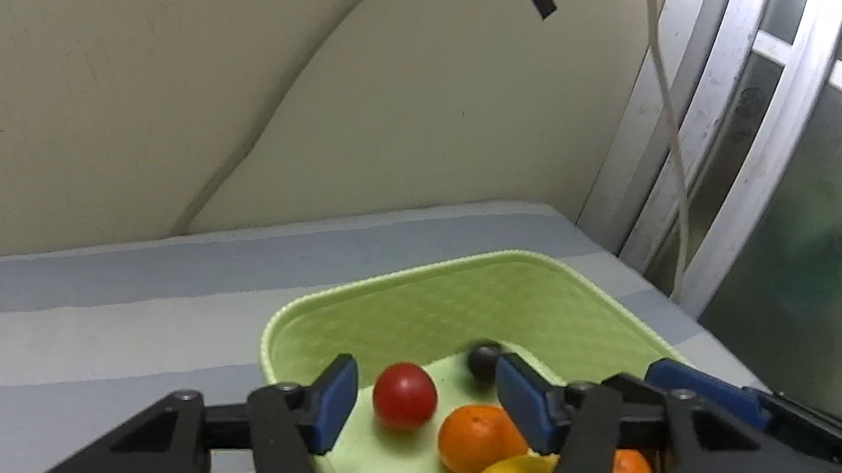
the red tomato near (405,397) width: 1.1 inches
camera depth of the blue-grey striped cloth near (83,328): 7.9 inches
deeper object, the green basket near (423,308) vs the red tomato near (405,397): the green basket
